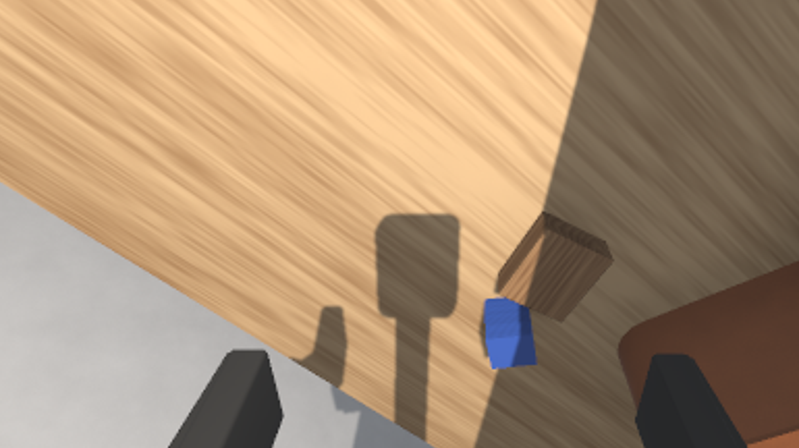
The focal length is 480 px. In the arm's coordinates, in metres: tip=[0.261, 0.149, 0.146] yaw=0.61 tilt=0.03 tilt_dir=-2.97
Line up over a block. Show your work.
Block: pixel (553, 266)
Where the gripper would land: (468, 177)
Gap right in the image ≈ 0.041 m
Gap up in the image ≈ -0.037 m
Image right, in the arm's axes = (cos(yaw), sin(yaw)) = (cos(0.61), sin(0.61)) = (0.820, 0.573)
Image up, in the arm's axes = (-sin(yaw), cos(yaw)) = (-0.573, 0.820)
Move = gap right × image right + gap up × image up = 0.041 × (0.820, 0.573) + (-0.037) × (-0.573, 0.820) = (0.055, -0.007) m
New position = tip + move = (0.261, 0.149) + (0.055, -0.007) = (0.316, 0.142) m
Length of the move = √(0.055² + (-0.007)²) = 0.055 m
Already lined up (within 0.02 m)? 0.055 ≥ 0.02, so no
